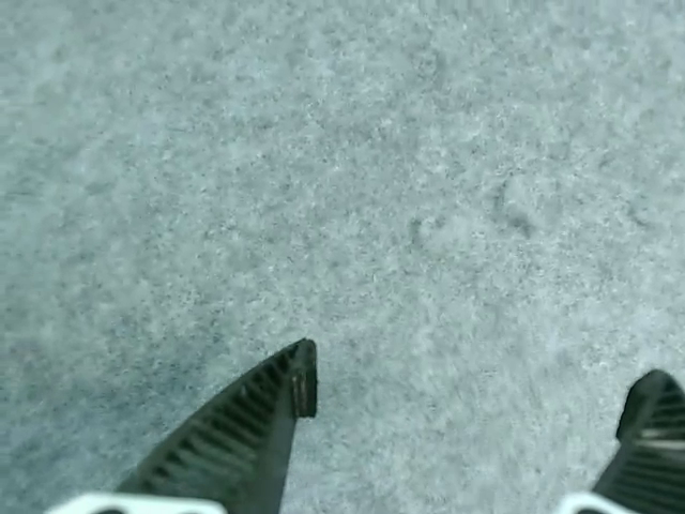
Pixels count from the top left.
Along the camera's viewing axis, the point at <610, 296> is 19.0 cm out.
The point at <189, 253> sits 17.7 cm from the camera.
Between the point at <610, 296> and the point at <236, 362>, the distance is 14.6 cm.
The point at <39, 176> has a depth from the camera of 18.0 cm.
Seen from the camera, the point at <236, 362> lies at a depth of 17.5 cm.
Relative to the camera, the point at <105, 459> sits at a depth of 16.8 cm.
